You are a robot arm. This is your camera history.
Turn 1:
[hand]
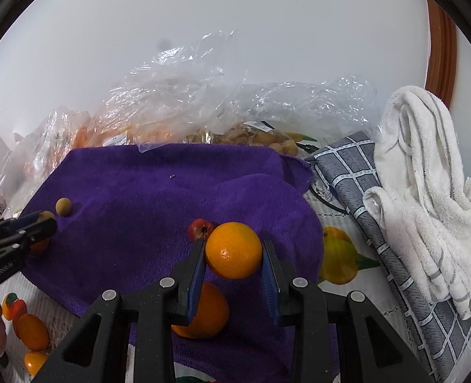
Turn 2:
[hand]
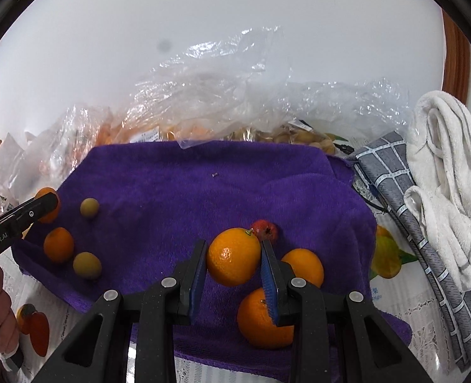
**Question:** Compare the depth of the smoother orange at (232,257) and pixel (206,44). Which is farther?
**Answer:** Pixel (206,44)

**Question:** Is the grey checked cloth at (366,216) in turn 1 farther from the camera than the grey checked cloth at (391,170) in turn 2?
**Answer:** Nope

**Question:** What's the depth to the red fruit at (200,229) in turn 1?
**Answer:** Around 15.5 cm

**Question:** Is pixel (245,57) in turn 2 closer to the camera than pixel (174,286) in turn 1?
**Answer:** Nope

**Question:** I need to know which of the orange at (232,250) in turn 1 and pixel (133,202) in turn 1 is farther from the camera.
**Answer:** Pixel (133,202) in turn 1

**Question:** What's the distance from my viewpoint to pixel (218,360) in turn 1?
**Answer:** Around 7.3 cm

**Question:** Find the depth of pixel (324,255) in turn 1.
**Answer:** Around 15.9 cm

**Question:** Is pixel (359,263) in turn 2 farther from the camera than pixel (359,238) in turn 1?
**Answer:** Nope

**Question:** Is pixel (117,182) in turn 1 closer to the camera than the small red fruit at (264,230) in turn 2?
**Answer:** Nope

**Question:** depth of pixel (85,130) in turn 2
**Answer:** Around 25.2 cm

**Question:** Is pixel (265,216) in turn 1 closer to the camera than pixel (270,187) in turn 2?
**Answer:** Yep

